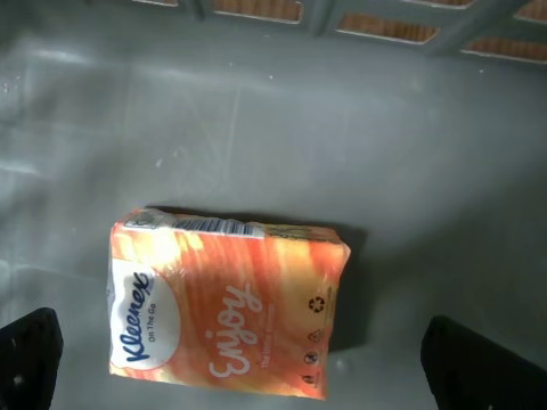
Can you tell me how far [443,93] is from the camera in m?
0.134

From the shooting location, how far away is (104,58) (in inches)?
5.03

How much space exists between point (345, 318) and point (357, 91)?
0.084 meters

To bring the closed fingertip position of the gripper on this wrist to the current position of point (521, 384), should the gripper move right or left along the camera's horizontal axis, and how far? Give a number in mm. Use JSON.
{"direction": "right", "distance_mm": 51}

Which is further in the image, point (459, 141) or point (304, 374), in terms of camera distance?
point (459, 141)

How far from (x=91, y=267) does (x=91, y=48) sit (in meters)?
0.082

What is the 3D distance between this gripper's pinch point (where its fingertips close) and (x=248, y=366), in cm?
2.4

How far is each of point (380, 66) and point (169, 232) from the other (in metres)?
0.092

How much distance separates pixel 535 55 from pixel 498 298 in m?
0.086

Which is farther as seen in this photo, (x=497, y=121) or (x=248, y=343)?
(x=497, y=121)

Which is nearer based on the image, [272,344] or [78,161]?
[272,344]

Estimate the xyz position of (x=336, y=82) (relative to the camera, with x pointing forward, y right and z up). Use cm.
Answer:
(13.2, 2.2, 4.3)

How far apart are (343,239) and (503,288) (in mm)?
62

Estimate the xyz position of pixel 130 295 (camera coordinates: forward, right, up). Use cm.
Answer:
(10.9, -4.4, -2.8)

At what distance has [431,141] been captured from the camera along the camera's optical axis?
0.447 ft

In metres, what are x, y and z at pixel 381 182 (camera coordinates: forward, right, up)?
(0.137, 0.039, 0.008)

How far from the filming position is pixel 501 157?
13.8 cm

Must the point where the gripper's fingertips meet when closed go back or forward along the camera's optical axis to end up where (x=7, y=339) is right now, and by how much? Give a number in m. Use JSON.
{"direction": "back", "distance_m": 0.022}

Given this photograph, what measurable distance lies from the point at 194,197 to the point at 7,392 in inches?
3.17

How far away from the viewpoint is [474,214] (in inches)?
5.49

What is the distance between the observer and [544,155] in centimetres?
13.8

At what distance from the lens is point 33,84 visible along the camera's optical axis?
128 millimetres

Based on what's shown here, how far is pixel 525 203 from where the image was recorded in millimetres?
140

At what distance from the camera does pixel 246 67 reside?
13.1 centimetres

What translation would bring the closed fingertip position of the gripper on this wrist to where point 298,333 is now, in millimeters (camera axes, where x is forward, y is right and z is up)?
(17, 16, -5)
